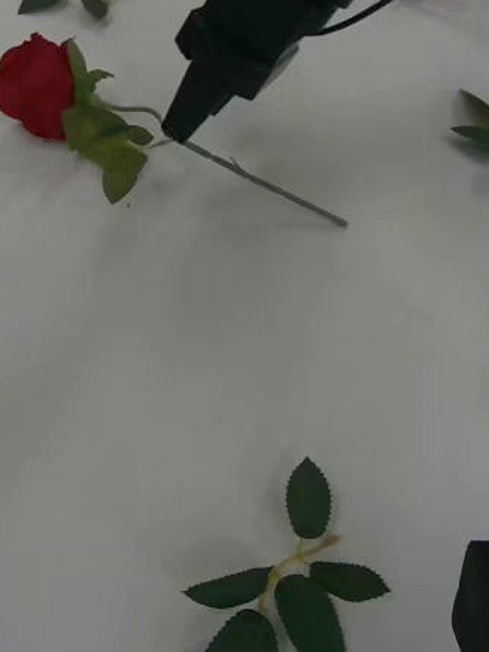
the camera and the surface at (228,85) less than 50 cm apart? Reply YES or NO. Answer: YES.
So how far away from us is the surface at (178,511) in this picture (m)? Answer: About 0.366 m.
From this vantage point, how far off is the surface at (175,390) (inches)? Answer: About 15.7 in.
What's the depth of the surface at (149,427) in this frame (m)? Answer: About 0.384 m.
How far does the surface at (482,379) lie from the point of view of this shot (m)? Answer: About 0.461 m.
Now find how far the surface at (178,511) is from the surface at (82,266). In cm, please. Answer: About 18.6 cm.
